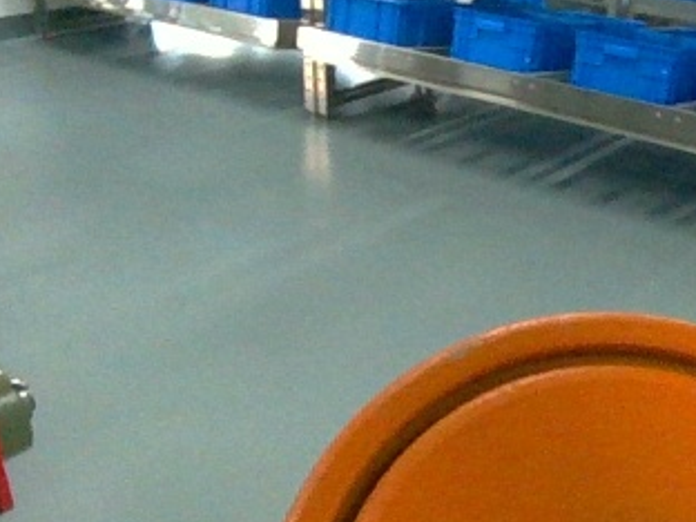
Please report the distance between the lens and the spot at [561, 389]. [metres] About 0.064m.
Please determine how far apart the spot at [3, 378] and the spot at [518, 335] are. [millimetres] About 544mm.
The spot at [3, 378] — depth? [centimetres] About 56.0cm.
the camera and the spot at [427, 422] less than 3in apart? Yes.
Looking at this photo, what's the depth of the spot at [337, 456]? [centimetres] About 6.6cm.
